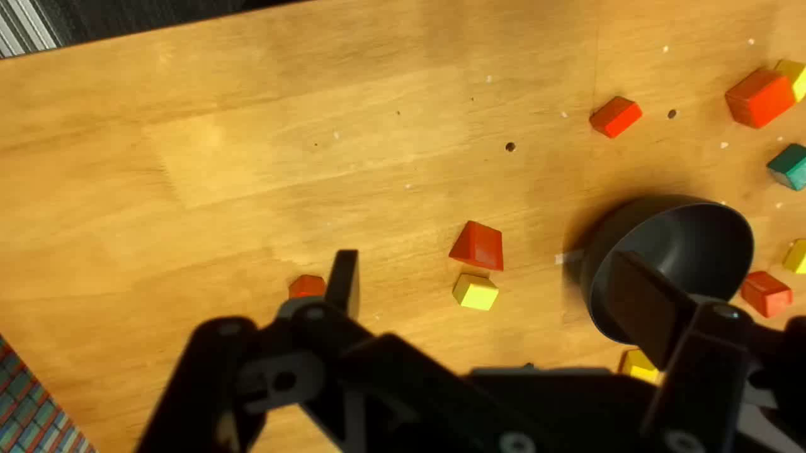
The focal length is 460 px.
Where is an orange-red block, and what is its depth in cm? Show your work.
Position in the image: (476, 250)
Opposite edges: (458, 237), (502, 253)
Apparent size = sqrt((502 - 458)^2 + (253 - 237)^2) = 47 px
Actual size: about 4.6 cm
Distance = focal length * actual size / apparent size = 460 * 4.6 / 47 = 45.0 cm
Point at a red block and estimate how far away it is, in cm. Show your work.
Position in the image: (765, 293)
Opposite edges: (753, 307), (778, 280)
Apparent size = sqrt((778 - 753)^2 + (307 - 280)^2) = 37 px
Actual size: about 4.1 cm
Distance = focal length * actual size / apparent size = 460 * 4.1 / 37 = 51.0 cm
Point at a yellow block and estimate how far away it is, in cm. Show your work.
Position in the image: (474, 290)
Opposite edges: (454, 287), (496, 297)
Apparent size = sqrt((496 - 454)^2 + (297 - 287)^2) = 43 px
Actual size: about 4.5 cm
Distance = focal length * actual size / apparent size = 460 * 4.5 / 43 = 48.1 cm
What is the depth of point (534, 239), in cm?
49.1
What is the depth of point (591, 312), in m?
0.465
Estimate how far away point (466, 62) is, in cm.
39.1
